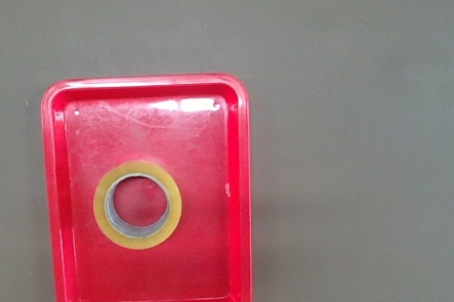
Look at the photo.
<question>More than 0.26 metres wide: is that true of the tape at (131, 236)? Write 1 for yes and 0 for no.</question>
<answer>0</answer>
